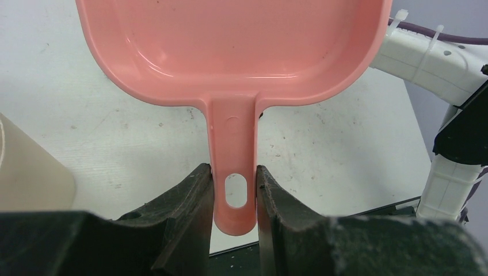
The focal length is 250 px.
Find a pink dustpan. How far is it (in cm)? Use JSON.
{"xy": [229, 57], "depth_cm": 14.2}
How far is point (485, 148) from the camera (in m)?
0.292
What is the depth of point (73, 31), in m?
0.440
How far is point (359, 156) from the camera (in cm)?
61.5
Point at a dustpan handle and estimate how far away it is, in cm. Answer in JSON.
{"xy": [231, 115], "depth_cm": 12.4}
